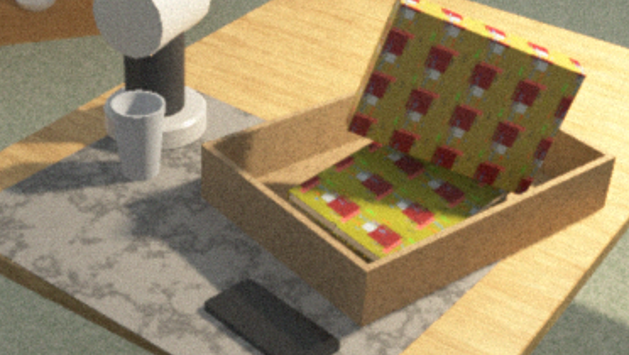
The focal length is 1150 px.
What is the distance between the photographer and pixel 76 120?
5.044ft

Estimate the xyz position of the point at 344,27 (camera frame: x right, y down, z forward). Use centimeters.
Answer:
(4.7, -23.6, 182.3)

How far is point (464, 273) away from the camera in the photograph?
4.233ft

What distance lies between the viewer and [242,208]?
1329 millimetres

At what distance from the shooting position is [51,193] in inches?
54.64

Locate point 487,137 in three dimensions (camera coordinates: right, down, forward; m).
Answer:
(0.202, -0.046, 1.346)

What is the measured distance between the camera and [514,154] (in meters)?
1.35

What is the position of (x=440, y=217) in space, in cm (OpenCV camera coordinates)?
(14.6, 4.6, 133.1)

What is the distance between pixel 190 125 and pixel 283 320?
0.38m

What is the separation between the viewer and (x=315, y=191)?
132.4 cm

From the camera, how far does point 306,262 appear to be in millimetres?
1255

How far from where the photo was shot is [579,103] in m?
1.66

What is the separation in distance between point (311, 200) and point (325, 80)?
398mm

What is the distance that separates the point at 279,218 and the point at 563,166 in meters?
0.40

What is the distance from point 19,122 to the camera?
2.77m

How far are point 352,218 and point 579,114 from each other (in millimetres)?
487
